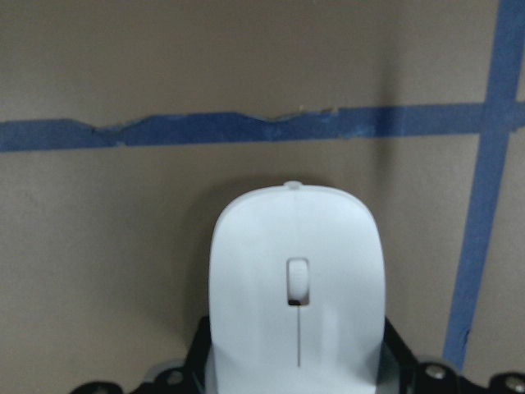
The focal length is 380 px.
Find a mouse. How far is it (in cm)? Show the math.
Location: (298, 264)
Endpoints: (209, 286), (385, 290)
Apparent span = √((385 − 209)² + (290 − 286)²) = 176 px
Actual span ≈ 5.7 cm
Distance = focal length × actual span / apparent span = 380 × 5.7 / 176 = 12.3 cm
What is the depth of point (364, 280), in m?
0.123
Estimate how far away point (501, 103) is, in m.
0.122
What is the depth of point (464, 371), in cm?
16.5
